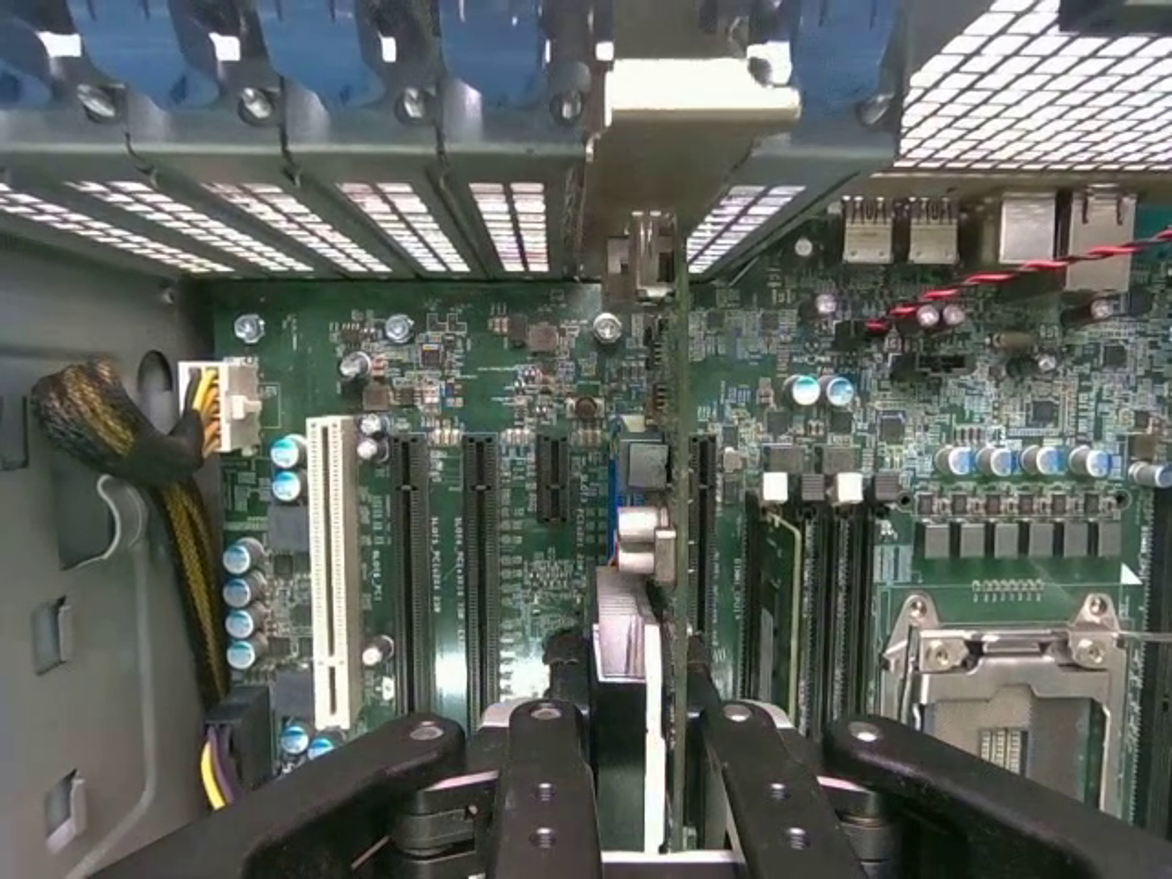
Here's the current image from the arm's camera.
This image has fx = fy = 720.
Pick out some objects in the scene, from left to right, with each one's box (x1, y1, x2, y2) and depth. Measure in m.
black cable bundle: [31, 361, 229, 709], 0.135 m
white power connector: [178, 359, 262, 454], 0.188 m
green motherboard: [207, 220, 1170, 815], 0.212 m
white pci slot: [306, 416, 361, 731], 0.192 m
silver capacitor: [339, 352, 374, 381], 0.194 m
silver capacitor: [355, 436, 390, 463], 0.193 m
silver capacitor: [361, 634, 396, 668], 0.199 m
black expansion slot: [388, 434, 434, 711], 0.207 m
black expansion slot: [461, 434, 502, 729], 0.202 m
black expansion slot: [535, 432, 570, 526], 0.201 m
black expansion slot: [689, 434, 718, 635], 0.200 m
black expansion slot: [841, 504, 875, 714], 0.210 m
silver capacitor: [934, 445, 974, 478], 0.203 m
silver capacitor: [976, 445, 1013, 478], 0.204 m
silver capacitor: [1069, 445, 1112, 478], 0.205 m
silver capacitor: [1128, 461, 1172, 489], 0.208 m

